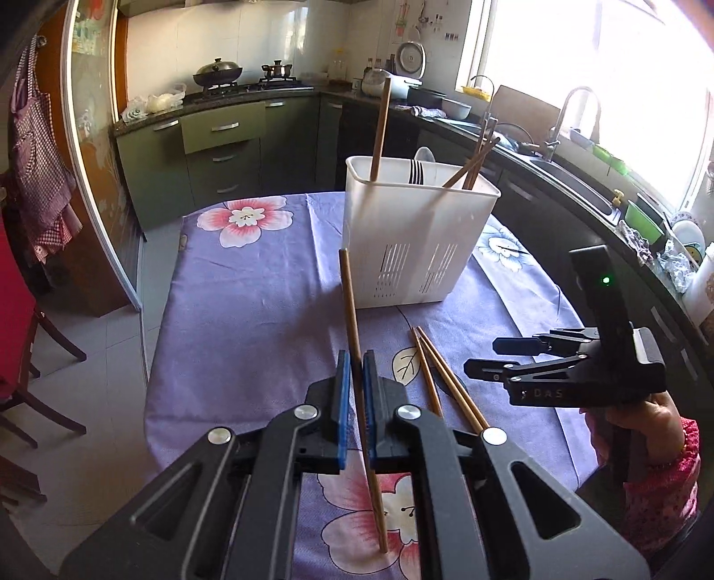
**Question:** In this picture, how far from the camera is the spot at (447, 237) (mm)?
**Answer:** Roughly 250 mm.

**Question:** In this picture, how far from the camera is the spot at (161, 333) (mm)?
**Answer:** Roughly 257 mm.

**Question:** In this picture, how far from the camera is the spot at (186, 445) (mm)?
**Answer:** Roughly 181 mm.

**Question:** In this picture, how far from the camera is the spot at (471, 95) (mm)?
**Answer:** Roughly 1144 mm.

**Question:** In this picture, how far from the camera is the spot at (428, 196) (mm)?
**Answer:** Roughly 210 mm.

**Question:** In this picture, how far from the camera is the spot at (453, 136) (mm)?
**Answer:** Roughly 822 mm.

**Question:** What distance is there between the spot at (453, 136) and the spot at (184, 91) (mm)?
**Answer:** Roughly 1620 mm.

